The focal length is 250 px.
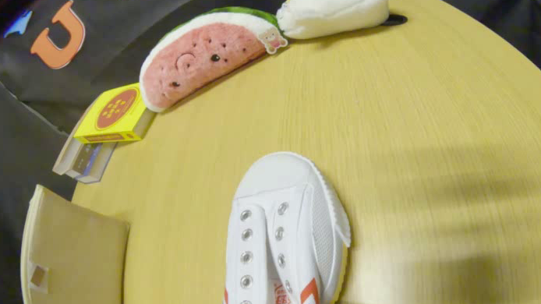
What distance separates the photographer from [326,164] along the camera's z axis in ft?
0.677

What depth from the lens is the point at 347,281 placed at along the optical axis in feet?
0.449

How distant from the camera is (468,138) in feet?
0.497

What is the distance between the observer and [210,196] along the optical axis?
259mm

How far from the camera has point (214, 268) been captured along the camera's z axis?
198 millimetres

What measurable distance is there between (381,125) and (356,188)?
0.238 feet

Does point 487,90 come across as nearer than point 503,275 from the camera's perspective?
No

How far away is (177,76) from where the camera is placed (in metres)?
0.397

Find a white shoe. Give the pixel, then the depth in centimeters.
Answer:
[284, 241], 14.3 centimeters

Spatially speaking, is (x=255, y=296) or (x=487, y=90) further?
(x=487, y=90)

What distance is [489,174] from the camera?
0.411 ft

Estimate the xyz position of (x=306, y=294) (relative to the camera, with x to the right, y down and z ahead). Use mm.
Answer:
(16, 85, 111)

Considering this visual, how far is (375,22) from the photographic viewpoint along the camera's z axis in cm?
29.0

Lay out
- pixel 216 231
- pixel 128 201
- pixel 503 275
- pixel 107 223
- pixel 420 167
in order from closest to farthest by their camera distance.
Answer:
pixel 503 275
pixel 420 167
pixel 216 231
pixel 107 223
pixel 128 201

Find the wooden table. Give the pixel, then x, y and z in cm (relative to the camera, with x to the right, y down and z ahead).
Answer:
[440, 147], at (12.7, -1.0, 16.1)

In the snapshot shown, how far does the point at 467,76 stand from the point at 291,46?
11.09 inches

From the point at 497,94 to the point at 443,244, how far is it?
176 mm

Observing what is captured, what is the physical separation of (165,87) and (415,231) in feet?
1.456

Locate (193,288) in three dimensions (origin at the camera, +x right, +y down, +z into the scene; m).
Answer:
(-0.081, 0.141, 0.197)
